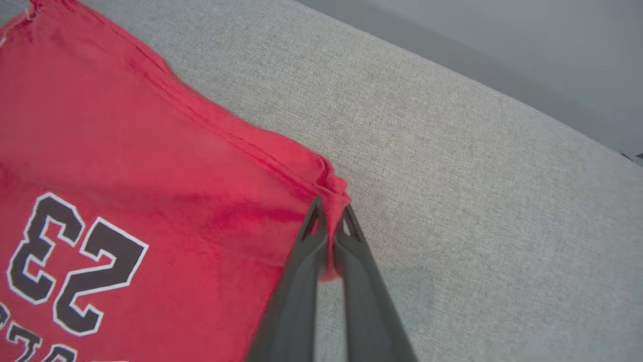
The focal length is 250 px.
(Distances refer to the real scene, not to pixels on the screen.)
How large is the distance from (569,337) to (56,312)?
0.382 metres

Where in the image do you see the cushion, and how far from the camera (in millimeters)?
(477, 201), 188 millimeters

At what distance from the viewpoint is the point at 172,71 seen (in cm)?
18.7

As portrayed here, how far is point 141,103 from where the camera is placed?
0.182m

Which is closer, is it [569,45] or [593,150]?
[593,150]

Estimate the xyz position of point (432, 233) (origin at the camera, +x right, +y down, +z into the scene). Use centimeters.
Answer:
(8.3, 3.9, 18.1)

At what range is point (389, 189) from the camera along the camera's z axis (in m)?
0.185

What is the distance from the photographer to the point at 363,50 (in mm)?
209

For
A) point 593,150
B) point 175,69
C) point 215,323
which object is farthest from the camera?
point 593,150

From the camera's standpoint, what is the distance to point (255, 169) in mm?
175

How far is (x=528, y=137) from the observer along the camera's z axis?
20.6 centimetres

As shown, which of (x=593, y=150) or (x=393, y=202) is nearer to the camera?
(x=393, y=202)

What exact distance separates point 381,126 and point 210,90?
0.135m

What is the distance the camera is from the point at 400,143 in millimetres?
192

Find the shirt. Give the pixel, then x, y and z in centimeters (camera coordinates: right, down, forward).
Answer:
(125, 141), at (-14.4, -2.8, 17.8)

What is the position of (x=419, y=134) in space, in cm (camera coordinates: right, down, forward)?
(7.9, -3.6, 19.5)

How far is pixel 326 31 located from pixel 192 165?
156mm

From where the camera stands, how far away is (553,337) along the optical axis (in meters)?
0.176

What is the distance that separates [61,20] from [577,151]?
455 mm
